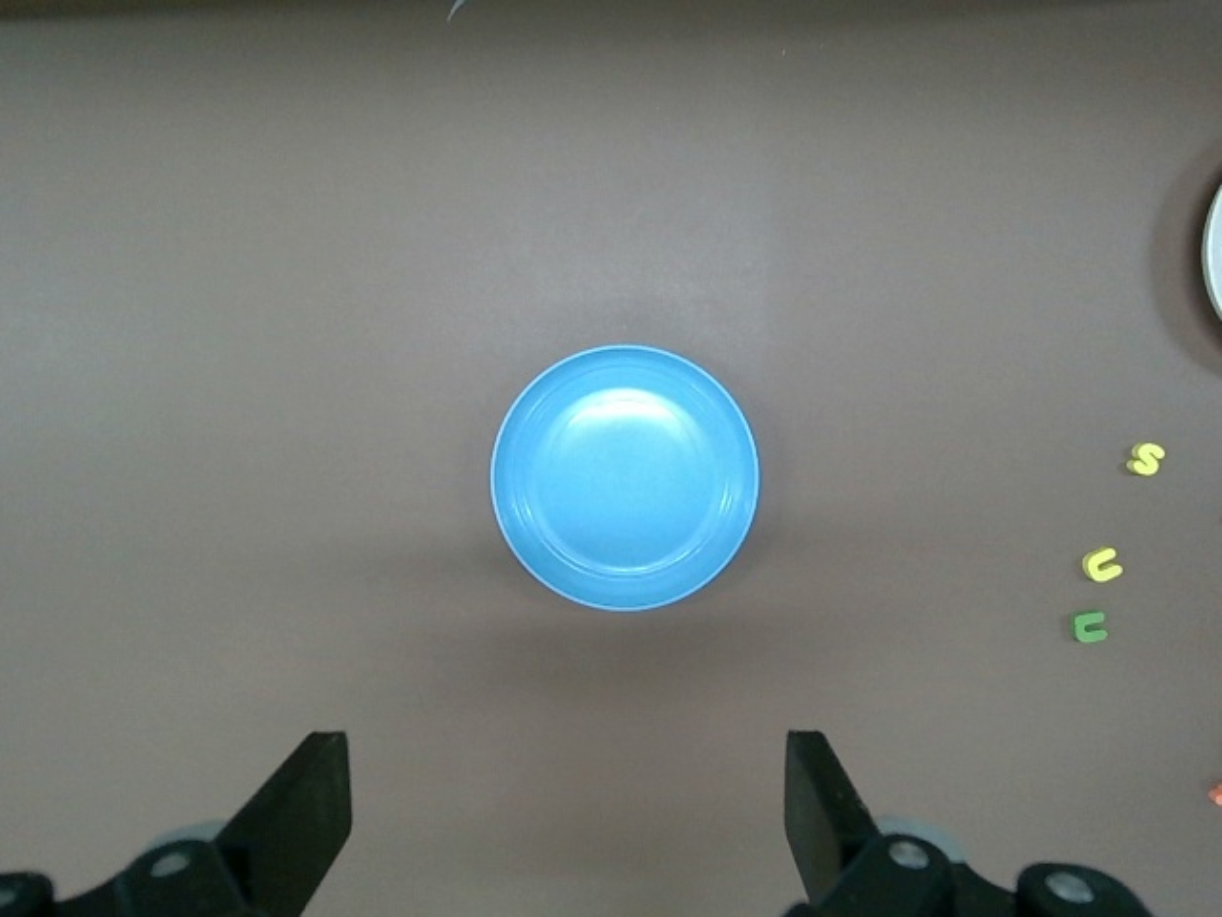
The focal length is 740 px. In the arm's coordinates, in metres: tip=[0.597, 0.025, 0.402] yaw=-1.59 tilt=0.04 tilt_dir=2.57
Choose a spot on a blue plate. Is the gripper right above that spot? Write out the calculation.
Blue plate: at (627, 478)
Going straight down, the gripper lands at: (614, 485)
Offset right in the image ≈ 0.010 m
Offset up in the image ≈ 0.005 m
Image right, in the arm's axes = (cos(yaw), sin(yaw)) = (cos(-1.59), sin(-1.59)) = (-0.019, -1.000)
Image up, in the arm's axes = (-sin(yaw), cos(yaw)) = (1.000, -0.019)
Move = offset right × image right + offset up × image up = 0.010 × (-0.019, -1.000) + 0.005 × (1.000, -0.019) = (0.005, -0.010) m
New position = tip + move = (0.597, 0.025) + (0.005, -0.010) = (0.602, 0.015) m
Distance to move = √(0.005² + (-0.010)²) = 0.011 m
Lined up (within 0.02 m)? 0.011 < 0.02, so yes
